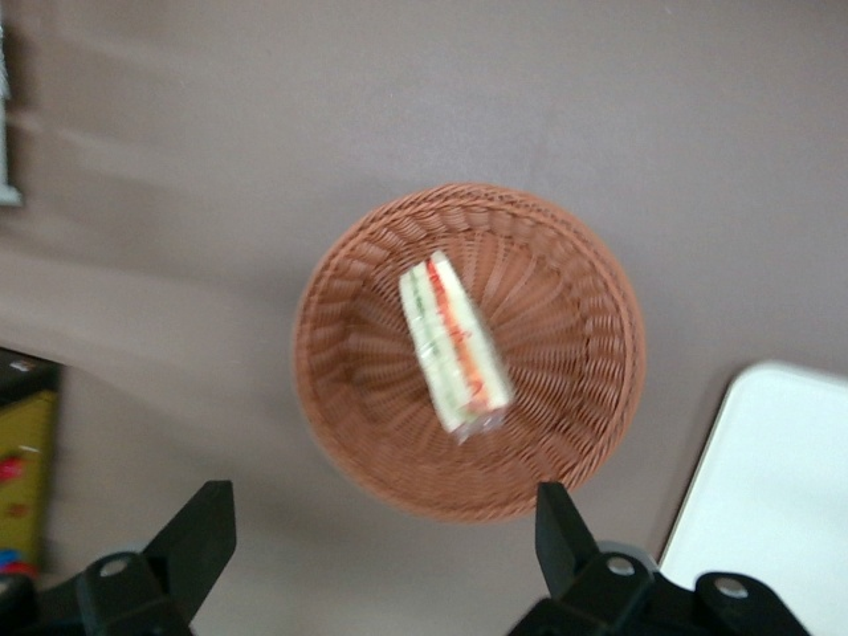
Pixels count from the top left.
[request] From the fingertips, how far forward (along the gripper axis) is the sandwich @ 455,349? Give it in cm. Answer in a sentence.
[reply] The forward distance from the fingertips along the gripper's pointing direction to the sandwich @ 455,349 is 22.0 centimetres.
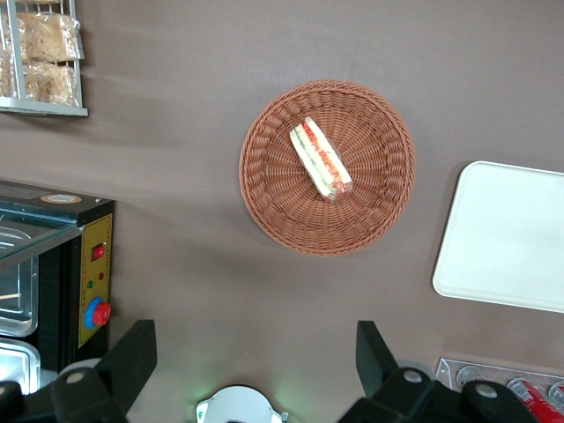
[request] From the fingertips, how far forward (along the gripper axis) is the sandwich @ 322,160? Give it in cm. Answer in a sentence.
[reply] The forward distance from the fingertips along the gripper's pointing direction to the sandwich @ 322,160 is 37.6 centimetres.
